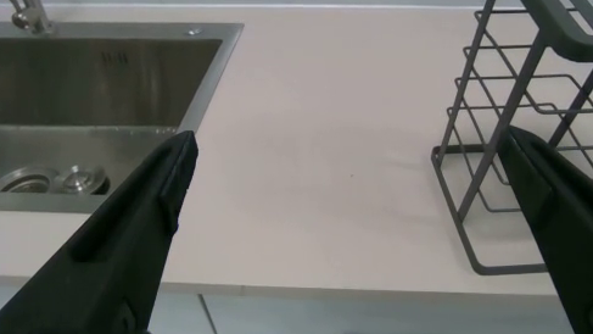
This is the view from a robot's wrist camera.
> So how far away from us is the steel sink near <78, 32> in this picture in metres? Answer in a sentence.
The steel sink near <78, 32> lies at roughly 0.644 meters from the camera.
> So how far away from us is the spot at <392, 53> in this picture in metres? Answer in a sentence.
The spot at <392, 53> lies at roughly 0.561 meters from the camera.
> So how far away from us is the rack near <592, 15> in this picture in metres? Answer in a sentence.
The rack near <592, 15> lies at roughly 0.202 meters from the camera.
> So how far away from us is the spot at <431, 291> in this picture in metres? Answer in a sentence.
The spot at <431, 291> lies at roughly 0.308 meters from the camera.
